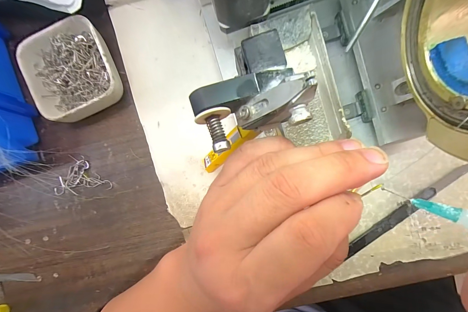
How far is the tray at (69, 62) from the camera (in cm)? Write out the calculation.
Edge pixels: (50, 25), (90, 116)
Actual size ≈ 10.1 cm
Size in pixels = √((90 − 50)² + (116 − 25)²) = 99 px
Focal length ≈ 240 px
Distance = focal length × actual size / size in pixels = 240 × 10.1 / 99 = 24.5 cm
